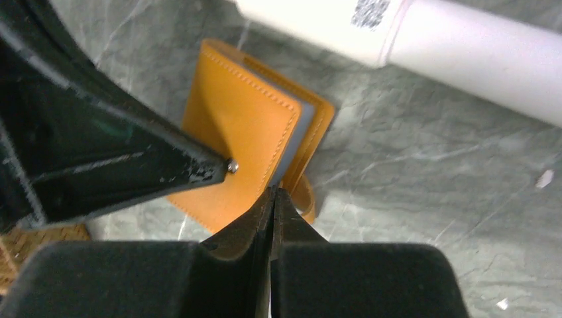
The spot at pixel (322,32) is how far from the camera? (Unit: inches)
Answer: roughly 4.3 in
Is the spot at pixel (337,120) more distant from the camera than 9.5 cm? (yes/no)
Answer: yes
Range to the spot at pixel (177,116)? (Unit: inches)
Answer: roughly 7.6 in
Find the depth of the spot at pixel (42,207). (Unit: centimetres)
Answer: roughly 12.0 cm
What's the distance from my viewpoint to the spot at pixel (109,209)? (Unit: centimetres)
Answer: roughly 13.5 cm
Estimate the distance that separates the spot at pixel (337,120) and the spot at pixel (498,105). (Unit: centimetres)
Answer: roughly 6.9 cm
